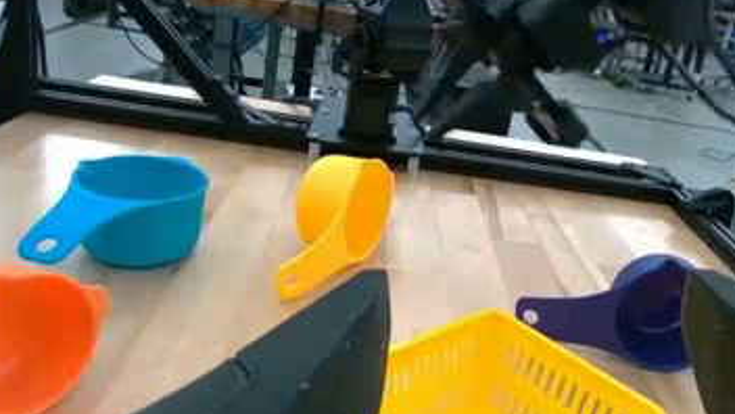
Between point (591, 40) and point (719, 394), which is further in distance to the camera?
point (591, 40)

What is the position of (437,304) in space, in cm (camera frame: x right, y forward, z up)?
(5.2, 49.2, -7.1)

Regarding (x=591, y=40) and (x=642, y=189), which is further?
(x=642, y=189)

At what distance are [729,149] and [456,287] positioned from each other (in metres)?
4.02

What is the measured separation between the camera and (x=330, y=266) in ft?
1.64

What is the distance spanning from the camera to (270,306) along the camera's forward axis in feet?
1.52

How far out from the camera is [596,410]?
1.067ft

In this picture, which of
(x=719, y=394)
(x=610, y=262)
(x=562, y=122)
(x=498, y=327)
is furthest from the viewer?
(x=610, y=262)

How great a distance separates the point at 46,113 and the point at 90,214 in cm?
36.3

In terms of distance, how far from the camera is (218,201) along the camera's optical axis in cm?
61.0

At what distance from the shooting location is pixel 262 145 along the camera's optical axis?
75.3 cm

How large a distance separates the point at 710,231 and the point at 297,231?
425 millimetres

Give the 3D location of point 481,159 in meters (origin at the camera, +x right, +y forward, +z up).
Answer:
(0.131, 0.761, 0.054)

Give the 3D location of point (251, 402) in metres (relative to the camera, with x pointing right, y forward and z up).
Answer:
(-0.011, 0.067, -0.019)

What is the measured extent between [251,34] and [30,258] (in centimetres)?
167.6

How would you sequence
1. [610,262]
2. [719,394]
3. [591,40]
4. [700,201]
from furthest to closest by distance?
[700,201]
[610,262]
[591,40]
[719,394]

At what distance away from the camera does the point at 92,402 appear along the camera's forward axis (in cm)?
36.2

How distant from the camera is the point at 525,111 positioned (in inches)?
19.49

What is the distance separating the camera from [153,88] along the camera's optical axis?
2.701ft

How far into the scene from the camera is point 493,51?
47.9 cm

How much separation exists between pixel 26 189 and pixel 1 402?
285mm

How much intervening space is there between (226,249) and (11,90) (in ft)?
1.17
